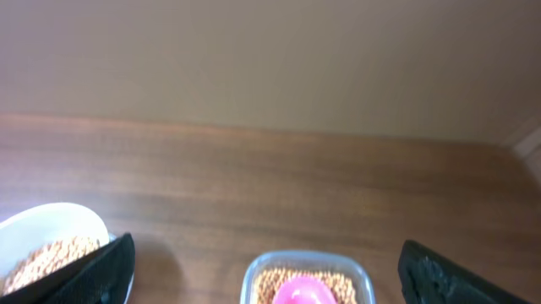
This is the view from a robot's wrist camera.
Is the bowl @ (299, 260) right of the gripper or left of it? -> Right
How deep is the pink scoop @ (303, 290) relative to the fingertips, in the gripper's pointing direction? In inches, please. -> Around 6.7 in
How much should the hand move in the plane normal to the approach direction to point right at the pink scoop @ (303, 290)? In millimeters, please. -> 44 mm to the right; 235 mm down
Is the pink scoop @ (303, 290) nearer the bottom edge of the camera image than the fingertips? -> Yes
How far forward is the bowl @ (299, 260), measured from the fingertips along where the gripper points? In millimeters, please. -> Around 196 mm
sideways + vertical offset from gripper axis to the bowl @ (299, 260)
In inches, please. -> 1.6 in to the right; 8.2 in down
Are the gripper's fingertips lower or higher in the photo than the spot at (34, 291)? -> Higher
